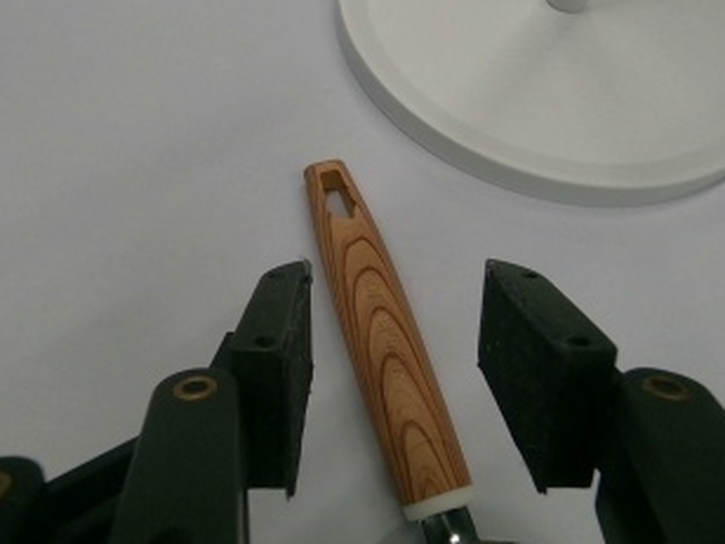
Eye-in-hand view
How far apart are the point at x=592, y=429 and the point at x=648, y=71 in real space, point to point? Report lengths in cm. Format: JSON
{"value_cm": 20.9}
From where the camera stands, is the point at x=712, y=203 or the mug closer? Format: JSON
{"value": null}
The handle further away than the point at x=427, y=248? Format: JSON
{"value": false}
